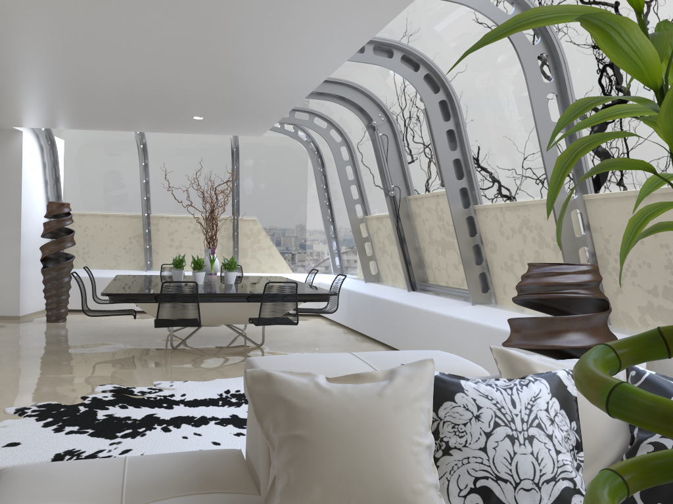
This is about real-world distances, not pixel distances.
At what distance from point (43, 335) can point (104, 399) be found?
11.9 ft

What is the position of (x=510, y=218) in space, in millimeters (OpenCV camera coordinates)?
(1592, -309, 5317)

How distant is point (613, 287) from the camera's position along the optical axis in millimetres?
4350

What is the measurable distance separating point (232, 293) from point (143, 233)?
15.1 feet

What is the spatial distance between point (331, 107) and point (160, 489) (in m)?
6.76

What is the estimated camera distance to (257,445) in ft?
7.08

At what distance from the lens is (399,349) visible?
22.9 feet

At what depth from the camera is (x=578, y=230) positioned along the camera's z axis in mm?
4537

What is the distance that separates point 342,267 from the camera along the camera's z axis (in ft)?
35.1

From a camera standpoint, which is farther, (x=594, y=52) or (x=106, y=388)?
(x=106, y=388)

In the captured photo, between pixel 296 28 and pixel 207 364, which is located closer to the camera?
pixel 296 28

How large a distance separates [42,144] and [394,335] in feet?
22.0

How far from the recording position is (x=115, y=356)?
646 cm

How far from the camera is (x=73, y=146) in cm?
986

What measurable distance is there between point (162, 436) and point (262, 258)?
6.85 metres

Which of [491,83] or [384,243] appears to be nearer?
[491,83]

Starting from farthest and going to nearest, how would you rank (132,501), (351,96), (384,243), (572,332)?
(384,243)
(351,96)
(572,332)
(132,501)

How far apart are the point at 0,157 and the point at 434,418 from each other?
30.1 feet

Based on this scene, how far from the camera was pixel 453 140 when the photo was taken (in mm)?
5897

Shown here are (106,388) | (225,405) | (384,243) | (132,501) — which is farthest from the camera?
(384,243)

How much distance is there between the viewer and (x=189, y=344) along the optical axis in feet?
23.9

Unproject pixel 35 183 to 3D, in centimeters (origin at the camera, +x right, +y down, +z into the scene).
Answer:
(-486, -111, 942)

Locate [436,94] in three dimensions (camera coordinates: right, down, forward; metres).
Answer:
(0.98, -1.55, 5.73)
